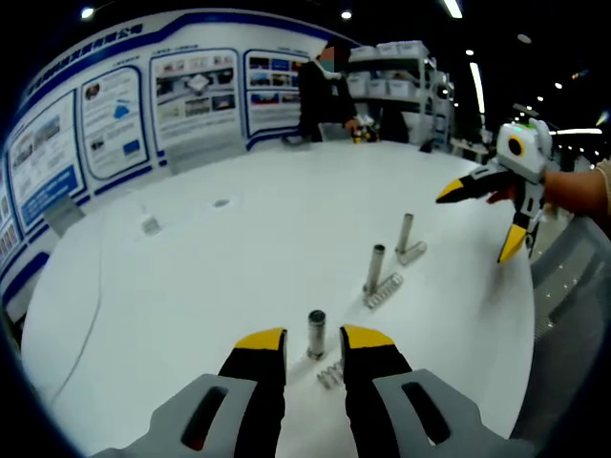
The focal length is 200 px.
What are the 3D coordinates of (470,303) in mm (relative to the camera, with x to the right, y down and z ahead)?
(187, 82, 168)

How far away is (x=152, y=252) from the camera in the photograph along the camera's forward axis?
10.67 inches

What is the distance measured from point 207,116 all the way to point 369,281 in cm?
210.9

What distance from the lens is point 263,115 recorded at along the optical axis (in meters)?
1.949

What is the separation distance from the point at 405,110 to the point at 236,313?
2728 mm

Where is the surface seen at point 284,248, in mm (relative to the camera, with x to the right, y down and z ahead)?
(-32, 21, 278)

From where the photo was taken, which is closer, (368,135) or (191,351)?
(191,351)

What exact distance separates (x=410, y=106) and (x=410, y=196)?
2.265 meters

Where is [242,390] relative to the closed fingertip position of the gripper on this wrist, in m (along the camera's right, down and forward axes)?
(-0.027, -0.003, -0.063)

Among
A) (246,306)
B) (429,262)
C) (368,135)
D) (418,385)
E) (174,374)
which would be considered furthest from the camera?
(368,135)

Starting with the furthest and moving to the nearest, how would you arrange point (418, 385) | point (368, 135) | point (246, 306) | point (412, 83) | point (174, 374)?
point (412, 83) > point (368, 135) > point (246, 306) > point (174, 374) > point (418, 385)

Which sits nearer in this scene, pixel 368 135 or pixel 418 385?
pixel 418 385

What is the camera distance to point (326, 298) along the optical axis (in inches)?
7.95

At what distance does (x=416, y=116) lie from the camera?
1.797 m

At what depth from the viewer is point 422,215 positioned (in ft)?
1.146

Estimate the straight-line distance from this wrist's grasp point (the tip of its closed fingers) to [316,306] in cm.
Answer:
7.9

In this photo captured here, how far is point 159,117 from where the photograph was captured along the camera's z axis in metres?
1.252

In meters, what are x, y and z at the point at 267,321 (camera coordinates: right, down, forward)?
(-0.039, 0.084, 0.180)

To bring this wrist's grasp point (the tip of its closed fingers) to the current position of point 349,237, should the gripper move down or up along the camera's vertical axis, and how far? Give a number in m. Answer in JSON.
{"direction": "up", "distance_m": 0.053}

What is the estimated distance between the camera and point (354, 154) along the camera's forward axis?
889mm

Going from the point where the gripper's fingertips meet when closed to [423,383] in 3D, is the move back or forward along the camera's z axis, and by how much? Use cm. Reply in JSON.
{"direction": "back", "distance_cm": 6.7}

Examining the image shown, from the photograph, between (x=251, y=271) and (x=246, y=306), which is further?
(x=251, y=271)

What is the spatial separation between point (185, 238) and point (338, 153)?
2.612ft

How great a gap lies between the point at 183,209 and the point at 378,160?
2.386 feet

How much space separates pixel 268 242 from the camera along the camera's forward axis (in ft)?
0.949

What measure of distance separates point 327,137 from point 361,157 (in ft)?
2.181

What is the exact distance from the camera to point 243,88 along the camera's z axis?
64.96 inches
